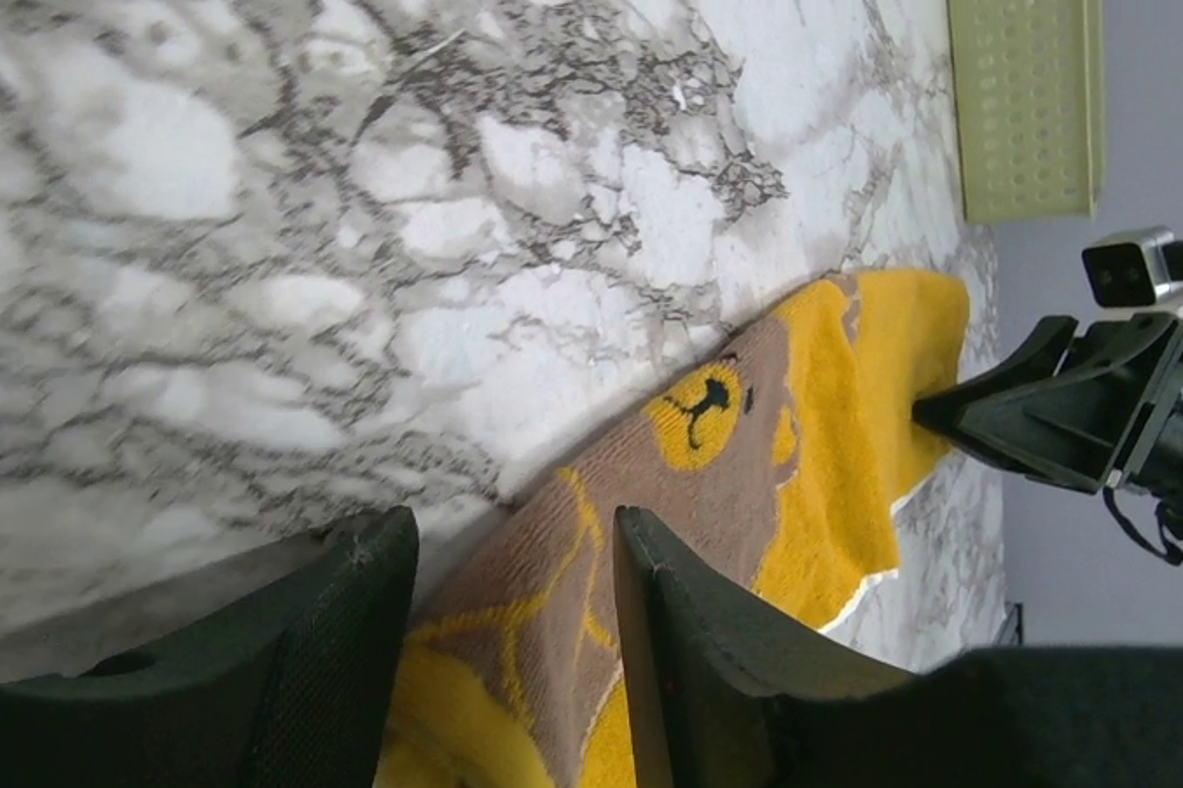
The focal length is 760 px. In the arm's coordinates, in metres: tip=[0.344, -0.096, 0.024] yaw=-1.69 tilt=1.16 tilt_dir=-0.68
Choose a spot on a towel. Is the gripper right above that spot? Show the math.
Towel: at (771, 455)
Spot straight below the gripper: (441, 516)
Gap right in the image ~ 0.147 m
Gap up in the image ~ 0.010 m
Image right, in the arm's axes = (cos(yaw), sin(yaw)) = (cos(-1.69), sin(-1.69)) = (-0.119, -0.993)
Image up, in the arm's axes = (-sin(yaw), cos(yaw)) = (0.993, -0.119)
Move = gap right * image right + gap up * image up = 0.147 * (-0.119, -0.993) + 0.010 * (0.993, -0.119) = (-0.008, -0.147) m
New position = tip + move = (0.344, -0.096) + (-0.008, -0.147) = (0.336, -0.243) m
Length of the move = sqrt((-0.008)**2 + (-0.147)**2) = 0.147 m
Lined up (within 0.02 m)? 0.147 >= 0.02, so no
